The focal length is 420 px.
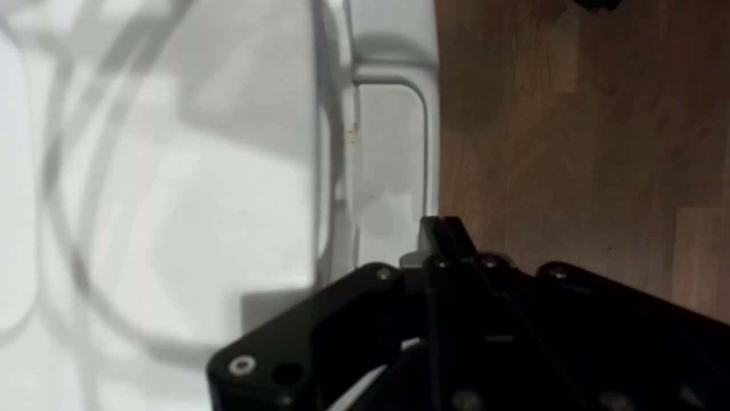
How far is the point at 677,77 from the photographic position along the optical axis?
2.673ft

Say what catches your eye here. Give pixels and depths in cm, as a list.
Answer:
- recessed rim panel [391, 154]: 19.2 cm
- lid [199, 200]: 16.0 cm

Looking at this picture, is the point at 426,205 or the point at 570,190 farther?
the point at 570,190

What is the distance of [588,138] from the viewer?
811 millimetres

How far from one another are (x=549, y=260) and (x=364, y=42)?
2.495 feet

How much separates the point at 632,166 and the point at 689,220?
0.169 meters

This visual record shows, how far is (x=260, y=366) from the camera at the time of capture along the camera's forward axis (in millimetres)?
85

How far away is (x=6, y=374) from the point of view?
0.173 meters

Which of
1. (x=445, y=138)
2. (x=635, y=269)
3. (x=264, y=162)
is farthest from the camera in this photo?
(x=635, y=269)

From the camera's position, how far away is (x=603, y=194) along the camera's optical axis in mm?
824

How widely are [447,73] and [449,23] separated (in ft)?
0.295

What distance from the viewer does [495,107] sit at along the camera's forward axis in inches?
31.01

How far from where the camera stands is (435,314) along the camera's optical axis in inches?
3.74

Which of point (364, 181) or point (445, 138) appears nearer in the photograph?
point (364, 181)

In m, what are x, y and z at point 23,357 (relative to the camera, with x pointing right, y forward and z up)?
(-0.141, 0.172, -0.062)

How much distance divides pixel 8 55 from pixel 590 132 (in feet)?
2.848

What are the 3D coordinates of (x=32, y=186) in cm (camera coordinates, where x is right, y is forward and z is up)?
(-13.0, 16.3, 0.8)

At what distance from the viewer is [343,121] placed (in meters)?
0.185
